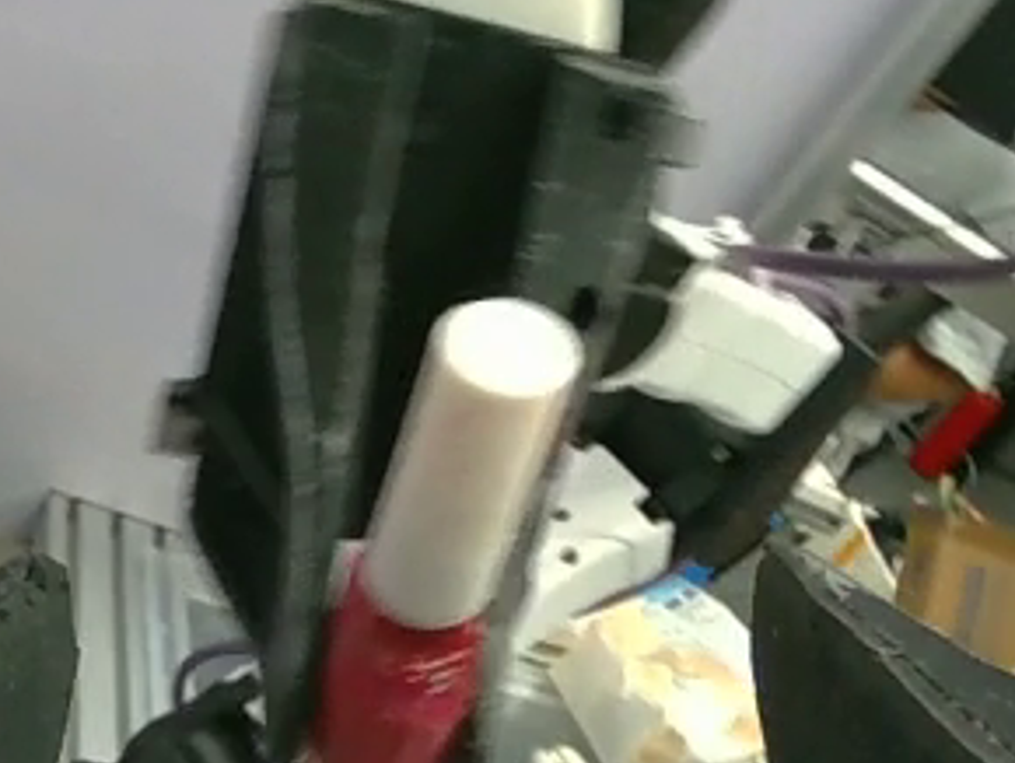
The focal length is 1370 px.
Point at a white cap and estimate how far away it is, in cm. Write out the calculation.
Location: (498, 372)
Endpoints: (400, 441), (536, 486)
Size in the image = sqrt((536 - 400)^2 + (486 - 441)^2) = 143 px
Actual size ≈ 1.6 cm
Distance from the camera = focal length * actual size / size in the image = 1370 * 1.6 / 143 = 15.3 cm
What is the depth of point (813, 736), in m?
0.121
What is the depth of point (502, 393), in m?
0.142
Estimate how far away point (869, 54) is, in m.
0.771
